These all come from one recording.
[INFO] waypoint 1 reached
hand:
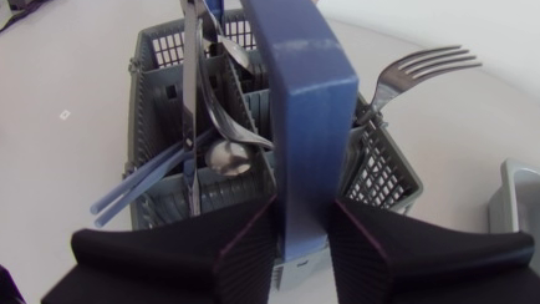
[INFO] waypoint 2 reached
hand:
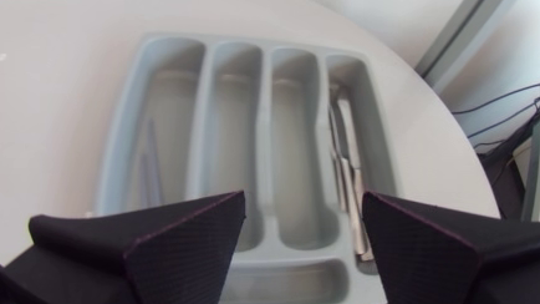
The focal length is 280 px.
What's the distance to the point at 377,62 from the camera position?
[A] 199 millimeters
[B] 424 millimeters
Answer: B
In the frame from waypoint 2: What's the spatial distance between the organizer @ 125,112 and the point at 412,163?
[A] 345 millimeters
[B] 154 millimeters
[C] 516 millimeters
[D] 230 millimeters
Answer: A
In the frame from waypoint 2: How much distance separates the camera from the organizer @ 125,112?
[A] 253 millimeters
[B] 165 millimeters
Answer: A
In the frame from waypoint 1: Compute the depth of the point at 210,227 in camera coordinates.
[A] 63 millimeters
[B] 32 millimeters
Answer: A
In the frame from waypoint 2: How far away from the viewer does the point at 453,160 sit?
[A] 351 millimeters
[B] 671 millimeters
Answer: A
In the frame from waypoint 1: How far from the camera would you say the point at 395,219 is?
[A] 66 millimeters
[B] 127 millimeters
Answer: A
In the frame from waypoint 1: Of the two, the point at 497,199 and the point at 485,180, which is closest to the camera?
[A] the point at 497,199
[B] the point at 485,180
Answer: A
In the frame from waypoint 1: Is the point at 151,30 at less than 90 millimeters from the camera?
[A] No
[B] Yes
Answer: A
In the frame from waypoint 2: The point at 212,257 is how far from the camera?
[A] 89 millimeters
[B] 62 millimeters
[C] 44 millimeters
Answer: A
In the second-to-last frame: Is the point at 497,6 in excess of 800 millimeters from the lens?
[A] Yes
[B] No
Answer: B
